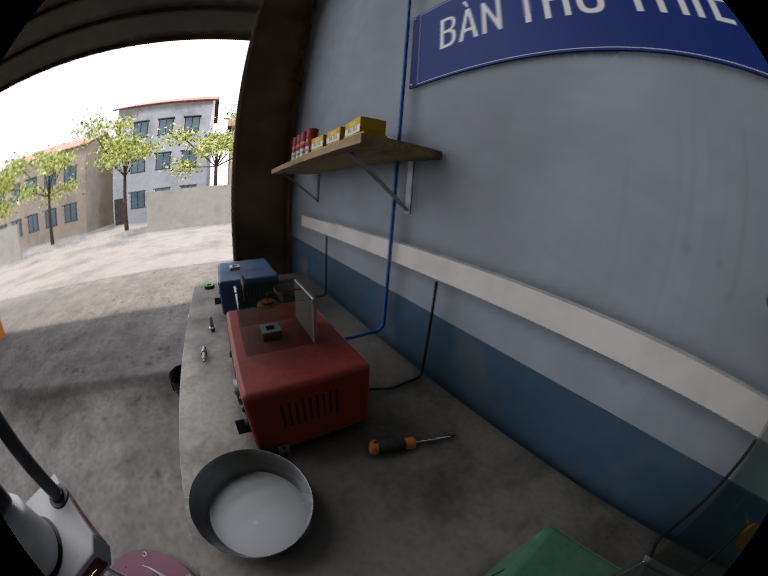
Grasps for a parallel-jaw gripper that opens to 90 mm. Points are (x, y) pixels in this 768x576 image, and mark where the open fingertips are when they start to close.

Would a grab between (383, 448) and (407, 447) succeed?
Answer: No

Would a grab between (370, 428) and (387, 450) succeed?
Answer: No

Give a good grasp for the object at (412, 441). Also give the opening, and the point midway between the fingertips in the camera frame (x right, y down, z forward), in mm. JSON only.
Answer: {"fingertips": [[391, 436], [410, 458]], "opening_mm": 73, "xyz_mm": [36, 342, 506]}

